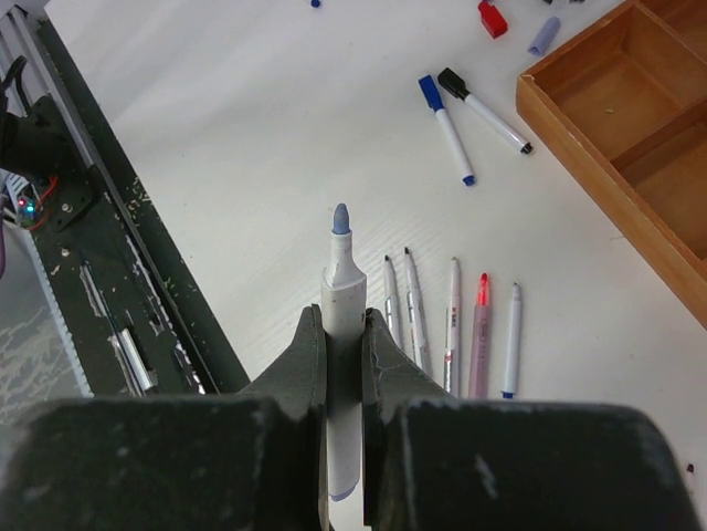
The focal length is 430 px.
Prompt: Find the depth of the pen seen at (343, 266). In inches, please.
Response: About 4.3 inches

Prompt: Find the depth of pixel (262, 59). In inches, please.
Response: About 17.9 inches

Prompt: Find the depth of pixel (598, 427). In inches, please.
Response: About 1.3 inches

